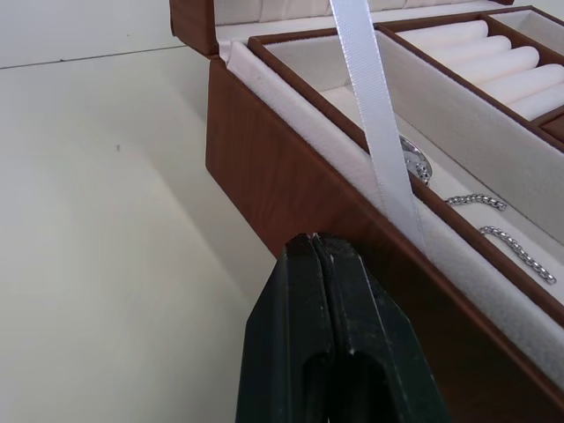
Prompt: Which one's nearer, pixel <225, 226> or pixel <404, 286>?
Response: pixel <404, 286>

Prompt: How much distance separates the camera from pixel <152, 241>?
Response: 12.9 cm

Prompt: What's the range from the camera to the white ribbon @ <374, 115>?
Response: 7.7 cm

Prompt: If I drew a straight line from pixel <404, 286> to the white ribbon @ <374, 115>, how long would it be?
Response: 4.1 cm

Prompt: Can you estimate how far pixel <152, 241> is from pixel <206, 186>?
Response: 3.5 cm

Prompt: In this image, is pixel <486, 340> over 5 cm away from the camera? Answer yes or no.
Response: yes

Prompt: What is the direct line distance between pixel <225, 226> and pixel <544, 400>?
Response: 10.8 cm

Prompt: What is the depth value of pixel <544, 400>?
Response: 6.5 cm

